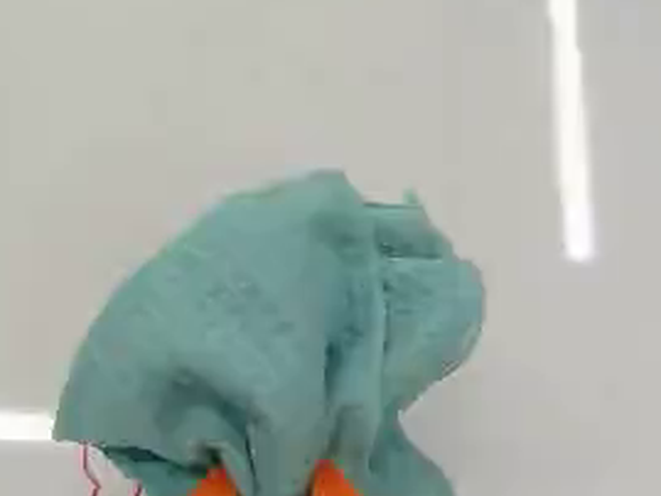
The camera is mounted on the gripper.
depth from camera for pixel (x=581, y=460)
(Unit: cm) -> 32.2 cm
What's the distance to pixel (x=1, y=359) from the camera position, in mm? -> 321 mm
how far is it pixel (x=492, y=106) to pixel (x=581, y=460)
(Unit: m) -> 0.237 m
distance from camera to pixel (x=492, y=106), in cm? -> 43.4 cm
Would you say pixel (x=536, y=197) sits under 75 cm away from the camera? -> yes
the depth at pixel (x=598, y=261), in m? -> 0.384 m
